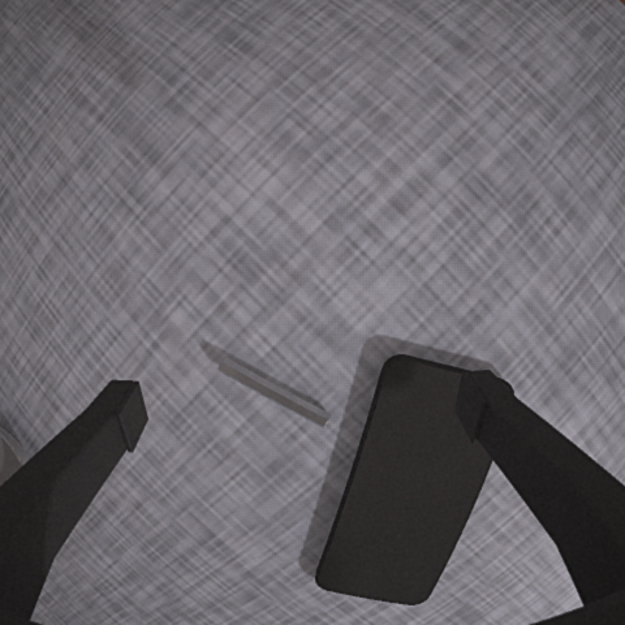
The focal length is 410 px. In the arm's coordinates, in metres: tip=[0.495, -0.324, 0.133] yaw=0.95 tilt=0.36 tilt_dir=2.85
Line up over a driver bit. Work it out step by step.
Driver bit: pixel (274, 392)
Going straight down, the gripper lands at: (323, 348)
Offset right in the picture: about -0.026 m
Offset up in the picture: about -0.022 m
Picture right, in the arm's axes = (cos(yaw), sin(yaw)) = (cos(0.95), sin(0.95)) = (0.582, 0.813)
Picture up, in the arm's axes = (-sin(yaw), cos(yaw)) = (-0.813, 0.582)
Move = offset right * picture right + offset up * picture up = -0.026 * (0.582, 0.813) + (-0.022) * (-0.813, 0.582) = (0.003, -0.034) m
Target = tip + move = (0.495, -0.324) + (0.003, -0.034) = (0.498, -0.358) m
Distance to move = sqrt(0.003^2 + (-0.034)^2) = 0.034 m
Lined up already (within 0.02 m)? 0.034 >= 0.02, so no
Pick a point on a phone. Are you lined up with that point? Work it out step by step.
Phone: pixel (405, 487)
Going straight down, the gripper lands at: (323, 348)
Offset right in the picture: about 0.044 m
Offset up in the picture: about -0.078 m
Picture right, in the arm's axes = (cos(yaw), sin(yaw)) = (cos(0.95), sin(0.95)) = (0.582, 0.813)
Picture up, in the arm's axes = (-sin(yaw), cos(yaw)) = (-0.813, 0.582)
Move = offset right * picture right + offset up * picture up = 0.044 * (0.582, 0.813) + (-0.078) * (-0.813, 0.582) = (0.089, -0.010) m
Target = tip + move = (0.495, -0.324) + (0.089, -0.010) = (0.584, -0.334) m
Distance to move = sqrt(0.089^2 + (-0.010)^2) = 0.090 m
Lined up (within 0.02 m)? 0.090 >= 0.02, so no
